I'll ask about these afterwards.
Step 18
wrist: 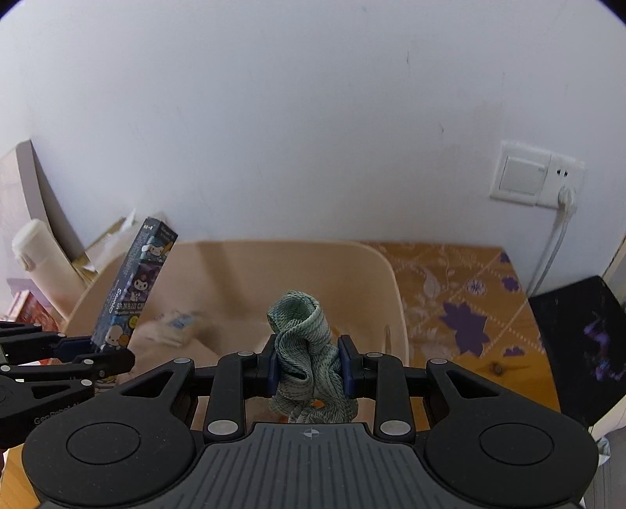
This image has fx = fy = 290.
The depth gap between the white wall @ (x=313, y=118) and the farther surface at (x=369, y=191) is 0.058 metres.
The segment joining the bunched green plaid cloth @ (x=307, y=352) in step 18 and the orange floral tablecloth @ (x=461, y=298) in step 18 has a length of 0.271 metres.
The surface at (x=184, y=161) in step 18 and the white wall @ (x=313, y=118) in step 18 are 0.172 metres apart.
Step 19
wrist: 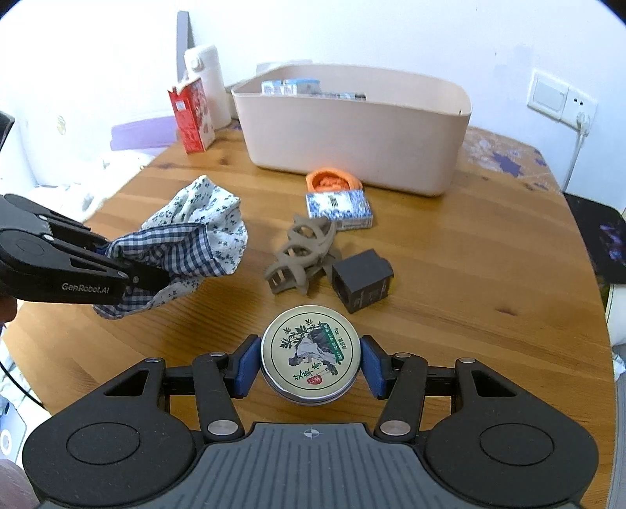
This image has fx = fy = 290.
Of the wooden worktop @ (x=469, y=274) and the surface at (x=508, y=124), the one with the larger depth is the surface at (x=508, y=124).
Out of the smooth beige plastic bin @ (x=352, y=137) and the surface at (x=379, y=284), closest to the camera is the surface at (x=379, y=284).
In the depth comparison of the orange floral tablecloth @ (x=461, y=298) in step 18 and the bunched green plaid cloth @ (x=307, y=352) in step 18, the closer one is the bunched green plaid cloth.
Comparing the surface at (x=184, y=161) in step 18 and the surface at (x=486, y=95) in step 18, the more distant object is the surface at (x=184, y=161) in step 18.
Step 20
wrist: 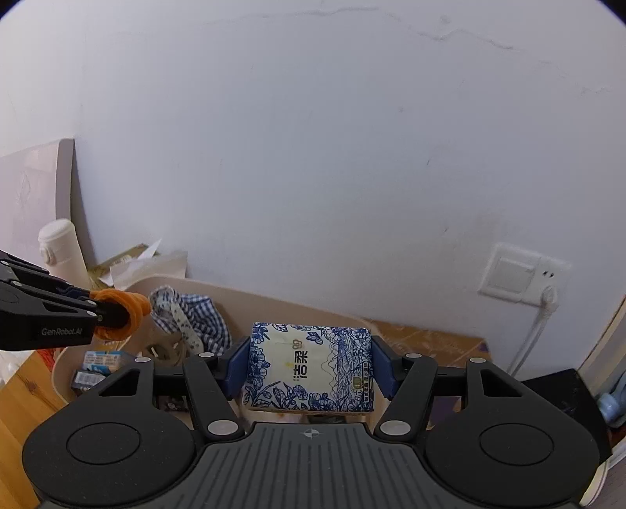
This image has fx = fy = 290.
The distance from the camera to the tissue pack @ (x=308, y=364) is 0.114 metres.
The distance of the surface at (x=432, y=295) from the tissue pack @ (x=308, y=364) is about 0.334 metres.
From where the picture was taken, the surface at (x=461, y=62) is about 0.245 metres away.
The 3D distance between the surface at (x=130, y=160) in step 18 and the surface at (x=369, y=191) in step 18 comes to 0.328 metres.
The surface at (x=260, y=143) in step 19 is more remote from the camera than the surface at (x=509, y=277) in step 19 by 0.081 metres.
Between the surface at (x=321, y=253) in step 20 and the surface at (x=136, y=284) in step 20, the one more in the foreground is the surface at (x=136, y=284) in step 20.
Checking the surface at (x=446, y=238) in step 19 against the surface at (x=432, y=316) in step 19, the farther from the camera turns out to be the surface at (x=446, y=238) in step 19.
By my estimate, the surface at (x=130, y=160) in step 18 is 0.321 metres from the camera.
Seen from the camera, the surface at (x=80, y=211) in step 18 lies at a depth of 0.378 metres.
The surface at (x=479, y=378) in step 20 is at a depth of 0.073 metres.
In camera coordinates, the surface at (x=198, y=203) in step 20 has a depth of 0.395 metres.
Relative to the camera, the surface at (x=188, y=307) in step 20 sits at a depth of 0.270 metres.
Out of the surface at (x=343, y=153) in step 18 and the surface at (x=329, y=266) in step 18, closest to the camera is the surface at (x=329, y=266) in step 18.
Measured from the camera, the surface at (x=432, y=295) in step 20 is 0.401 metres away.
